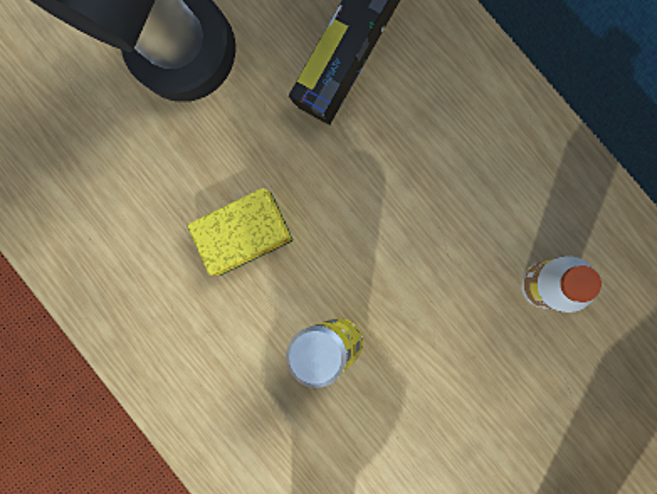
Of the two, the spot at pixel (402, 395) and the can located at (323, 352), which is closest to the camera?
the can located at (323, 352)

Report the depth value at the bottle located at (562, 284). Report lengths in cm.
44.0cm

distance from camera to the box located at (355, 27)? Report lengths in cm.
58.9cm

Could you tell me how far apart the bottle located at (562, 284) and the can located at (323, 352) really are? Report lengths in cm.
20.8cm

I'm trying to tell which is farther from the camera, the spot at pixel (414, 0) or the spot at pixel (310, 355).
the spot at pixel (414, 0)

